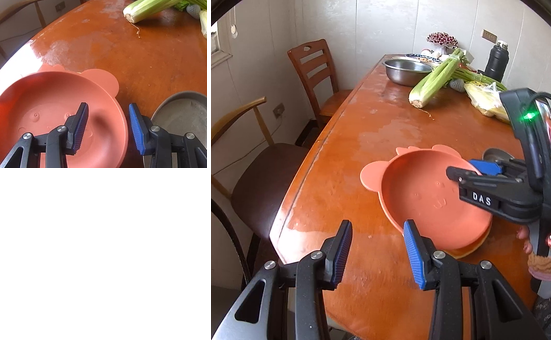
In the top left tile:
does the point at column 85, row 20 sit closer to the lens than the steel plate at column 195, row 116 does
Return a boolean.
false
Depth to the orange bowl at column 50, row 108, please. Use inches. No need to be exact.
5 inches
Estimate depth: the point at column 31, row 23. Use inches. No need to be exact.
28 inches
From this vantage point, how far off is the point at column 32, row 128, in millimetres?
117 millimetres
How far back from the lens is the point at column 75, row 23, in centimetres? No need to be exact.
24 centimetres
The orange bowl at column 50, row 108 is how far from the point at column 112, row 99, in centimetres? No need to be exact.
8 centimetres
